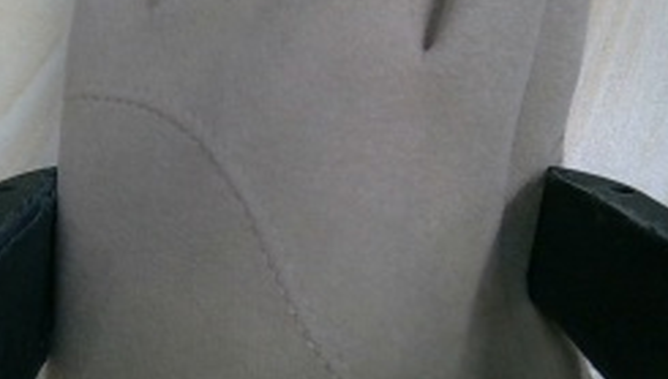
**Tell me the distance from the viewpoint to the surface at (x=470, y=118). A rough figure will do. Reply in plain English.**
I'd estimate 100 mm.

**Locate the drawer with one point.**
The camera can't see the drawer from here.

**I need to know if the surface at (x=527, y=72) is closer than 260 mm to the camera. Write 1 for yes and 0 for no.**
1

